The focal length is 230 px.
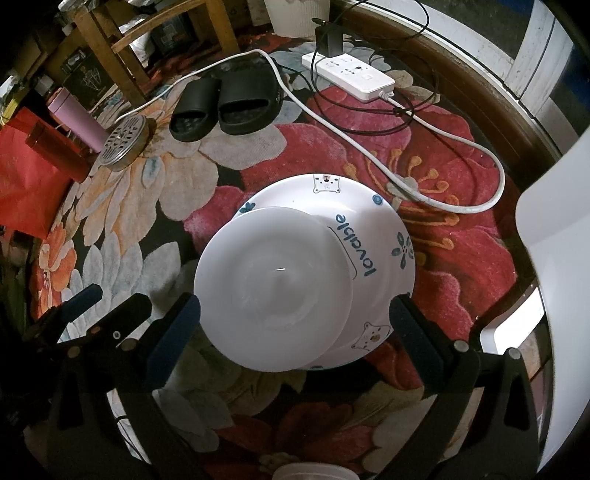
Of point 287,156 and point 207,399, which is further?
point 287,156

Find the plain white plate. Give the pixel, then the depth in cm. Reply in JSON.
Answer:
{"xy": [273, 299], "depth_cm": 16.9}

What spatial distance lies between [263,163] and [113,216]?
29.8 centimetres

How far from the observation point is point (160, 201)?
31.4 centimetres

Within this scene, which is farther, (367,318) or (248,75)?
(248,75)

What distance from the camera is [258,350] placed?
13.9 cm

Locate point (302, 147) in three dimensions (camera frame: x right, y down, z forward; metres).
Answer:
(0.017, -0.125, 0.307)

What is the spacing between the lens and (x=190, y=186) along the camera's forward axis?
0.31m

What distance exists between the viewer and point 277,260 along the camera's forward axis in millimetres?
172

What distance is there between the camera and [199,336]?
0.24 meters

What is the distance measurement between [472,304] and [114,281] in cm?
52.0

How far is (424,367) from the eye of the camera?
67 millimetres

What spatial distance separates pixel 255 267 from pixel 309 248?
4.6 centimetres

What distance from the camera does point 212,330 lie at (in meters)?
0.14

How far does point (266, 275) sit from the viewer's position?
0.17m

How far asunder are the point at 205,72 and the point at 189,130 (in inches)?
10.23

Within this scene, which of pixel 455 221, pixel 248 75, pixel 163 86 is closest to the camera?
pixel 455 221

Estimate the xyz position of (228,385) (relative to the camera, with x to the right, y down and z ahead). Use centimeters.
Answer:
(-7.2, 17.4, 21.4)
